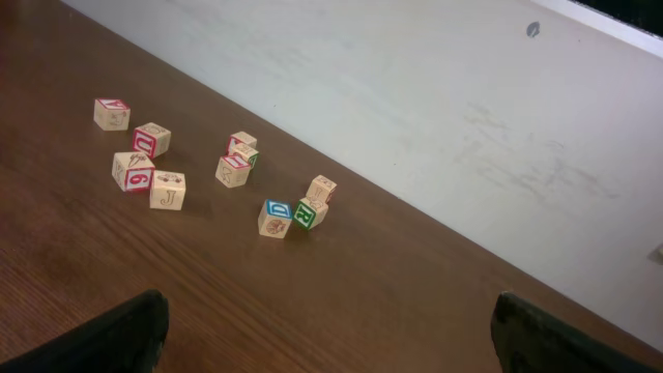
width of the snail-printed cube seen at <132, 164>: 4.2cm.
